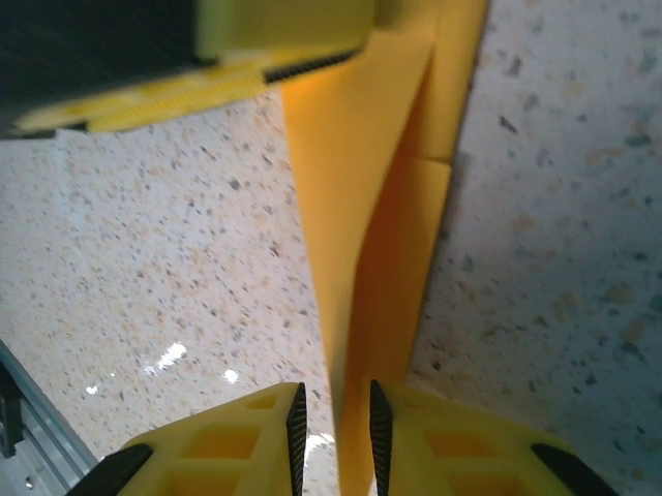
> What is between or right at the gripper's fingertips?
A folded orange sheet
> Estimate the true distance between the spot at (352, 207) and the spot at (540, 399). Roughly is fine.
0.06 metres
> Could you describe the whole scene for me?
A folded orange-yellow sheet lies on a pale speckled surface, with yellow gripper fingers at the bottom of the view. A blurry yellow and black object fills the upper left, and a metallic edge shows in the lower left corner. Bright reflections shine on part of the surface.
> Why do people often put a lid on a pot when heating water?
A lid traps heat, so the water boils sooner.
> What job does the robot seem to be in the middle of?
Handling a folded orange sheet
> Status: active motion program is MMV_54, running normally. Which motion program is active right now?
MMV_54
